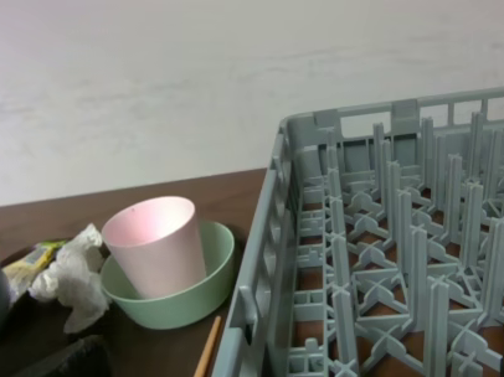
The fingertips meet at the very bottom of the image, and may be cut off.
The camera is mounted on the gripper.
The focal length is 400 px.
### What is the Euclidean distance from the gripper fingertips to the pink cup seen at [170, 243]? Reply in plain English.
roughly 23.2 cm

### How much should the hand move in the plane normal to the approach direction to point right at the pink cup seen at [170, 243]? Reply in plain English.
Go 9.9 cm left and 7.0 cm down.

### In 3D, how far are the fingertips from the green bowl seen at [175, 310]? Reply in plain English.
Around 24.7 cm, I'd say.

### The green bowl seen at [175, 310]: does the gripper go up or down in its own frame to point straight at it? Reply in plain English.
The gripper should go down.

